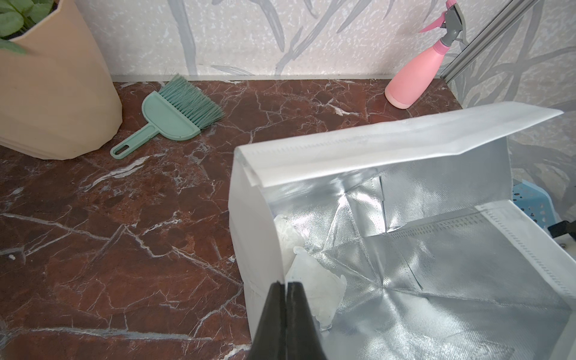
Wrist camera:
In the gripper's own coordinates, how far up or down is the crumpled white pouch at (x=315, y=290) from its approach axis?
Down by 0.189 m
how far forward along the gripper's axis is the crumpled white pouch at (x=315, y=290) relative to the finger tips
Approx. 0.137 m
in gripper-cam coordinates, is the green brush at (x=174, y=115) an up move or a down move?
Up
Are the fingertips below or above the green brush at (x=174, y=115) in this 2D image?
Below
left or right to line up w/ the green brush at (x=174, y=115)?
Left
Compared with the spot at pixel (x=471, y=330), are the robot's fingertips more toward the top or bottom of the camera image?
Top
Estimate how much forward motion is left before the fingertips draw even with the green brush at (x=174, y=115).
Approx. 0.334 m
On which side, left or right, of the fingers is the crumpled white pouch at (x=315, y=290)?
Right
